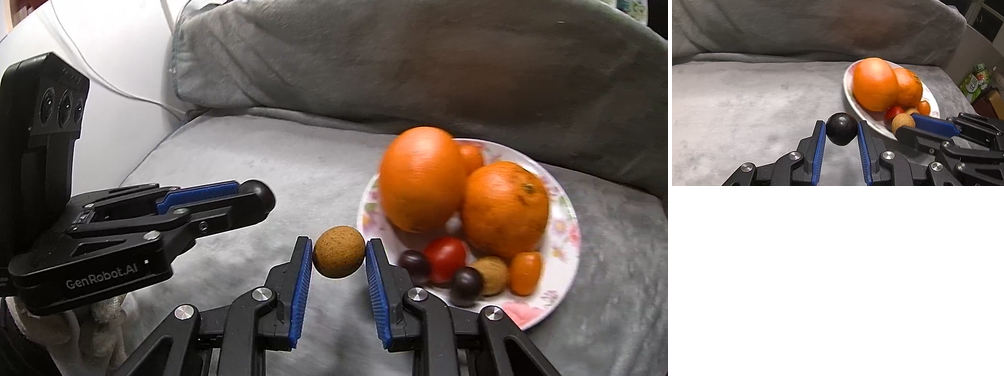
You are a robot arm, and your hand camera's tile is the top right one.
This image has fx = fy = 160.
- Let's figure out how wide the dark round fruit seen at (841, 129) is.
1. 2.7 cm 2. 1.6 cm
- 1
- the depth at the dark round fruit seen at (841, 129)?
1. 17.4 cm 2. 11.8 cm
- 2
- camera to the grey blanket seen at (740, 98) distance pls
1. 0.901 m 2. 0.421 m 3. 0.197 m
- 3
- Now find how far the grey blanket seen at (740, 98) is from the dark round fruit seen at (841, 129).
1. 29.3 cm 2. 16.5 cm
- 2
